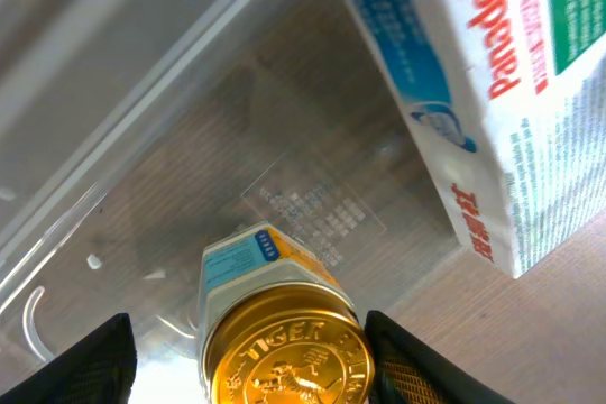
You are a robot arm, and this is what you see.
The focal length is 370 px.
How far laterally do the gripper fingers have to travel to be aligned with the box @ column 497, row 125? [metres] 0.049 m to the right
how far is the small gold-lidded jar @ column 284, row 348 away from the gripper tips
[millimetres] approximately 17 mm
